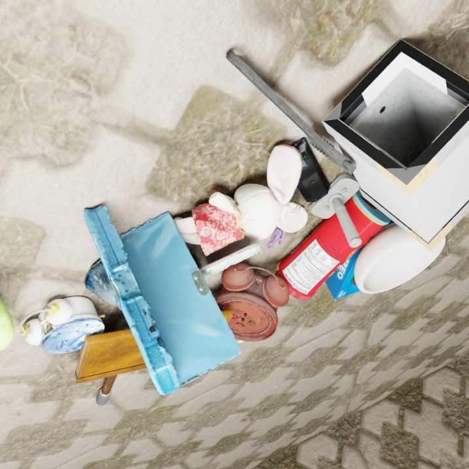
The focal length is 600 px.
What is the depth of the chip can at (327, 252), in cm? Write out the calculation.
Edge pixels: (290, 293), (380, 211)
True size across the line of sight ≈ 21.3 cm
Size in the image = sqrt((380 - 290)^2 + (293 - 211)^2) = 122 px
Distance from the camera = focal length * true size / size in the image = 600 * 21.3 / 122 = 104.8 cm
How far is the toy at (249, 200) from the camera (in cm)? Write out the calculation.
Edge pixels: (182, 238), (300, 152)
True size across the line of sight ≈ 20.2 cm
Size in the image = sqrt((300 - 182)^2 + (238 - 152)^2) = 146 px
Distance from the camera = focal length * true size / size in the image = 600 * 20.2 / 146 = 83.0 cm
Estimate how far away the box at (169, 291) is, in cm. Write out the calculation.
Edge pixels: (96, 206), (177, 389)
True size across the line of sight ≈ 24.2 cm
Size in the image = sqrt((177 - 96)^2 + (389 - 206)^2) = 200 px
Distance from the camera = focal length * true size / size in the image = 600 * 24.2 / 200 = 72.6 cm
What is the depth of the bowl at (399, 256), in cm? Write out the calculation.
Edge pixels: (368, 293), (443, 237)
True size across the line of sight ≈ 16.7 cm
Size in the image = sqrt((443 - 368)^2 + (293 - 237)^2) = 94 px
Distance from the camera = focal length * true size / size in the image = 600 * 16.7 / 94 = 106.6 cm
